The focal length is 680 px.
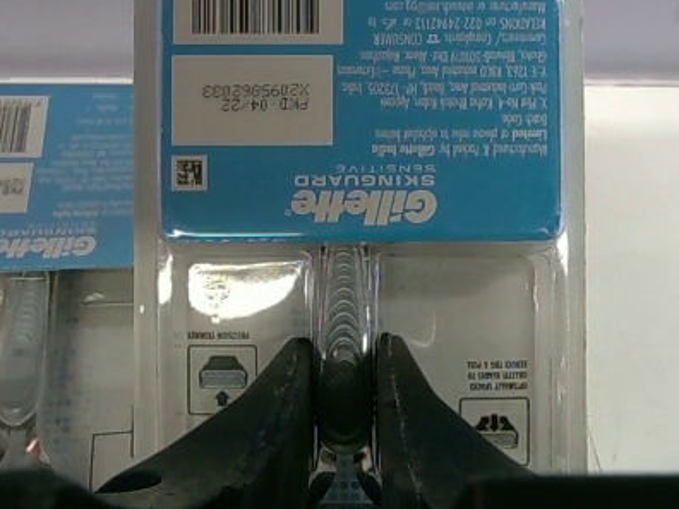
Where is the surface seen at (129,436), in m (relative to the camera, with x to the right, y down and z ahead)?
(-0.056, 0.049, 0.183)

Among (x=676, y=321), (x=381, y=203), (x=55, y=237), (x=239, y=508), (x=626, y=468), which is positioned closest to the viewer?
(x=239, y=508)

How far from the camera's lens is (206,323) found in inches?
5.78

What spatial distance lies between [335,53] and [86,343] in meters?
0.110

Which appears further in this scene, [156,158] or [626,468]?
[626,468]

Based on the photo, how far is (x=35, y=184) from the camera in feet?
0.675

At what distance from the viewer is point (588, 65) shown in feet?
1.246

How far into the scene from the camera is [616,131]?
36.0 cm

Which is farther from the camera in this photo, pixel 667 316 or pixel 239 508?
pixel 667 316

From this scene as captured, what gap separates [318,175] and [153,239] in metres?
0.036

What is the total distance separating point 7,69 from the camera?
0.336 meters

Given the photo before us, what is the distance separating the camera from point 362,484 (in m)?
0.132

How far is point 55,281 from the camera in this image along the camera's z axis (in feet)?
0.643

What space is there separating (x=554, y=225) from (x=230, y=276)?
68mm

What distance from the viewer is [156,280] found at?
147 millimetres

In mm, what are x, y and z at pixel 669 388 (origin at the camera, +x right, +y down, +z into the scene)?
(144, 59, 288)

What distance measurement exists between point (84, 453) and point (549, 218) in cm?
13.1

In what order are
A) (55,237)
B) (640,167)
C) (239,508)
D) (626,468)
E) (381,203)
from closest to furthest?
(239,508) → (381,203) → (55,237) → (626,468) → (640,167)

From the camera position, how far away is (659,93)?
37.9 centimetres

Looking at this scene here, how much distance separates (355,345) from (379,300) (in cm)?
1.4

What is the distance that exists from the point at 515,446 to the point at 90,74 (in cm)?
29.1

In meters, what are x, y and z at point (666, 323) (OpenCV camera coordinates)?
(0.151, 0.032, 0.304)

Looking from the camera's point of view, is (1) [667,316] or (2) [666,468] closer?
(2) [666,468]
